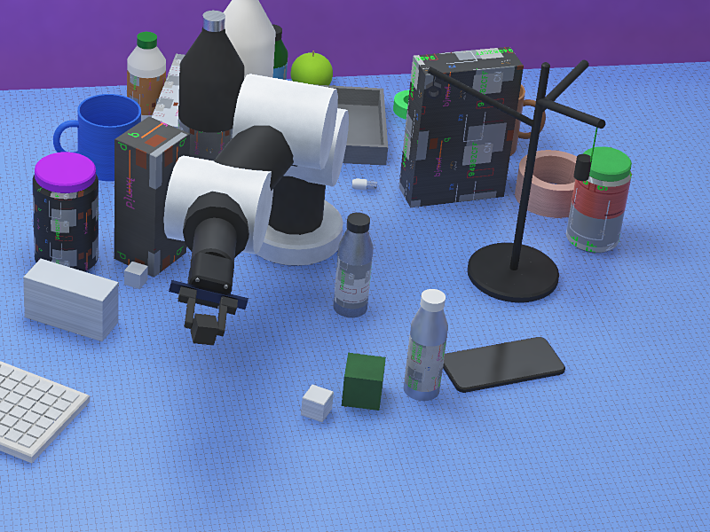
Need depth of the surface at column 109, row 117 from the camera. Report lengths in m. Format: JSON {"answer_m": 2.79}
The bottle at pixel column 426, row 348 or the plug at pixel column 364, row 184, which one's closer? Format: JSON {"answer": "bottle"}
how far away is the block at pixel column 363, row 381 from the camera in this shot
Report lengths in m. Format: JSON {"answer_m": 2.36}
